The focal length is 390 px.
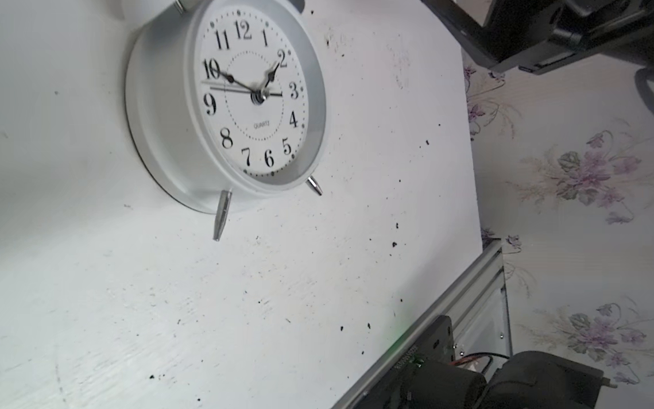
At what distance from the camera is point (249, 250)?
0.856 ft

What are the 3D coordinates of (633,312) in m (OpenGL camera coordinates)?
(0.400, -0.142, -0.609)

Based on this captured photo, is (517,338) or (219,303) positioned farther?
(517,338)

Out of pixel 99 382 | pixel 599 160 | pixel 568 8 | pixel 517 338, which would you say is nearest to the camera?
pixel 99 382

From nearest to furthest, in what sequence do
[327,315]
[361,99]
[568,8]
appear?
[568,8] < [327,315] < [361,99]

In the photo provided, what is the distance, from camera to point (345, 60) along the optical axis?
0.36 meters

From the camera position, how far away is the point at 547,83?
59.8 centimetres

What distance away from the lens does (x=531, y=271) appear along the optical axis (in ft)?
2.19

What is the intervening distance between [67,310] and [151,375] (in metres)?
0.06

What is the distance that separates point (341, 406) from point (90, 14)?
32.9 cm

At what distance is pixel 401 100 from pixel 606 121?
30.1cm

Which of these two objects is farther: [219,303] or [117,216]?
[219,303]

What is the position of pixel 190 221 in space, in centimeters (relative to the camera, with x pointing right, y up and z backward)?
(-8.4, -1.0, -22.4)

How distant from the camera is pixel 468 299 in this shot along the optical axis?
0.57 metres

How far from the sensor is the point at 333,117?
343mm

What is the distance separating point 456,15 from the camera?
27.7 centimetres

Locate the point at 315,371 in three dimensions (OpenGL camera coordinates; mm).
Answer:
(-11, -129, -311)

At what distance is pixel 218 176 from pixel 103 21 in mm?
97

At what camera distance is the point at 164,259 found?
0.21 m

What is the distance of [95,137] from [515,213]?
2.023 feet

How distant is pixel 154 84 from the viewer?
0.600 feet

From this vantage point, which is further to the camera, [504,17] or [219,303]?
[504,17]

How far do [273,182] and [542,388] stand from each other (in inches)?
11.06
